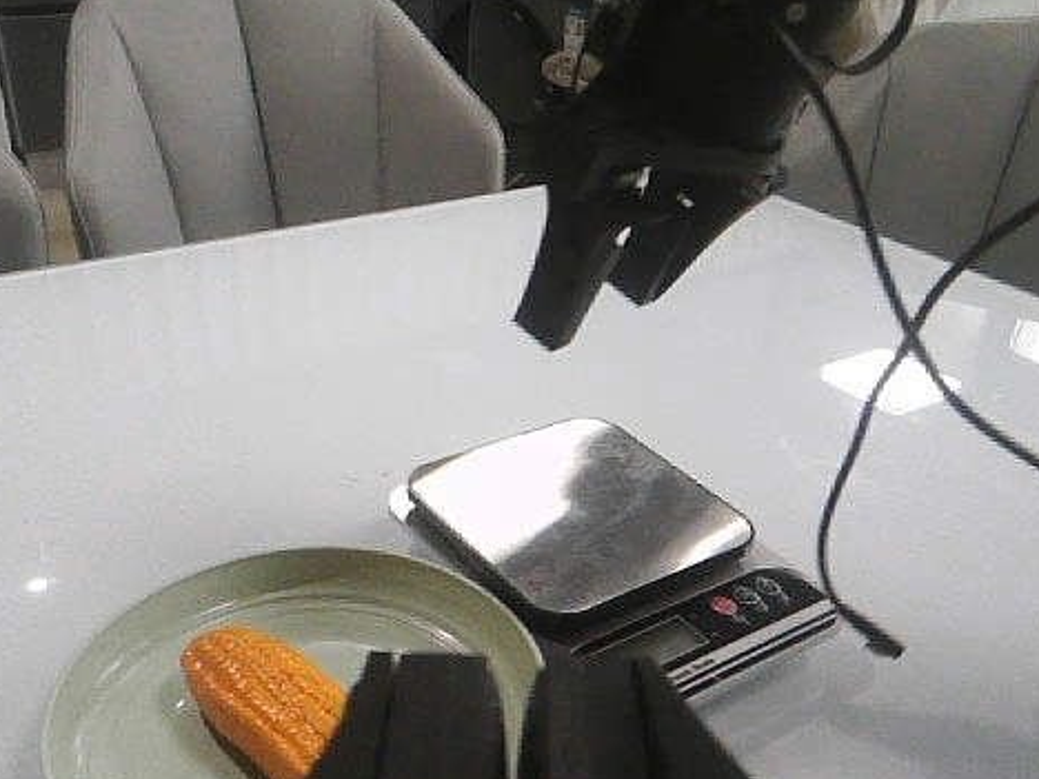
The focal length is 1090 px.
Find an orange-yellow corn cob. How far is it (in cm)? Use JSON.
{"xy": [267, 700], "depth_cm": 41.2}
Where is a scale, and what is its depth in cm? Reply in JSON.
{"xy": [613, 555], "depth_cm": 51.4}
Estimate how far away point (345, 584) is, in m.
0.520
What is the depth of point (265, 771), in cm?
40.7
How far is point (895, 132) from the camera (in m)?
1.140
